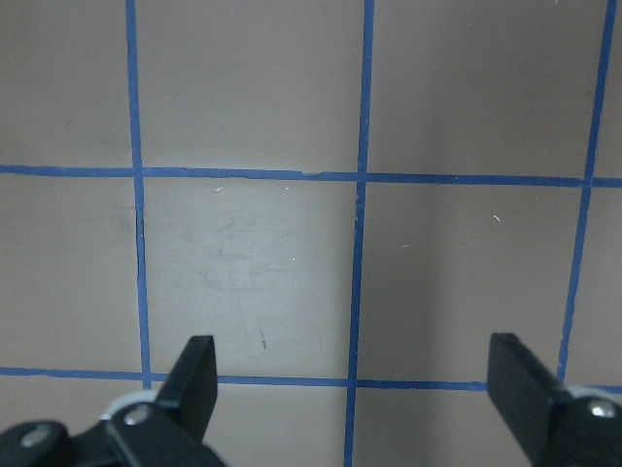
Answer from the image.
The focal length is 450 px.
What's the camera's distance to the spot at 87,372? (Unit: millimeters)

519 mm

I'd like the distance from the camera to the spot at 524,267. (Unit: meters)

0.495 m

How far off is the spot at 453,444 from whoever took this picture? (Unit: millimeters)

524 mm

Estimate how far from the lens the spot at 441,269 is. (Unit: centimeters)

49.6 cm

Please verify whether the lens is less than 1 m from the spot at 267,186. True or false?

true

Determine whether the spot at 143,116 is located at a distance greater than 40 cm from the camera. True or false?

true

